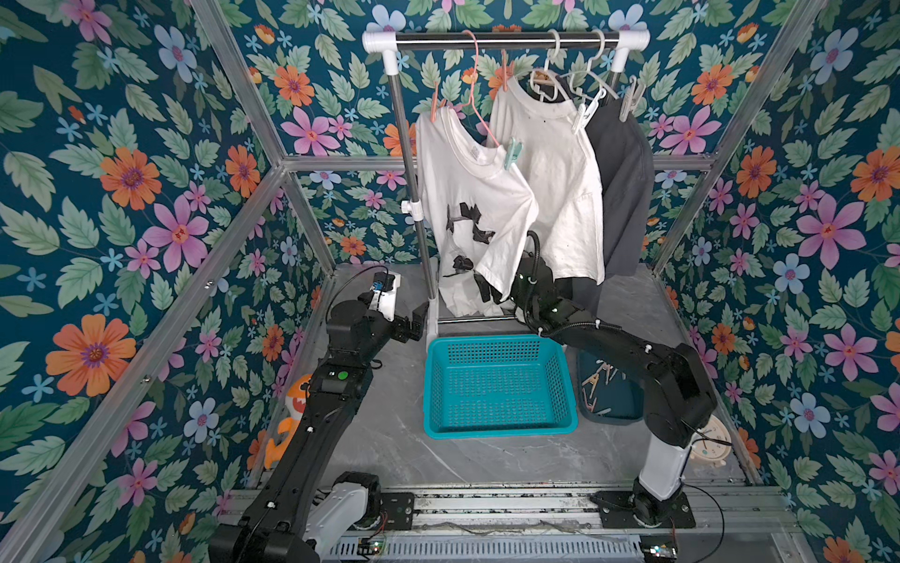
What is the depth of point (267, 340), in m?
0.925
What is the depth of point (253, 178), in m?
0.862
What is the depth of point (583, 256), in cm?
69.9
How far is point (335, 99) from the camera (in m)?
0.831
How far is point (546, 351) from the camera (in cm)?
95.6
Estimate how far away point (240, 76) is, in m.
0.770
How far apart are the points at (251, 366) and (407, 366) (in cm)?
38.8
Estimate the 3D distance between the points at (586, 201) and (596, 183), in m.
0.034
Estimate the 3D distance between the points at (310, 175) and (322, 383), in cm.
70.5
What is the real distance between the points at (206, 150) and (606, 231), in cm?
83.4
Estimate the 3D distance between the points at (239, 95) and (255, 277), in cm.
42.7
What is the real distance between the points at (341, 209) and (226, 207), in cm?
34.6
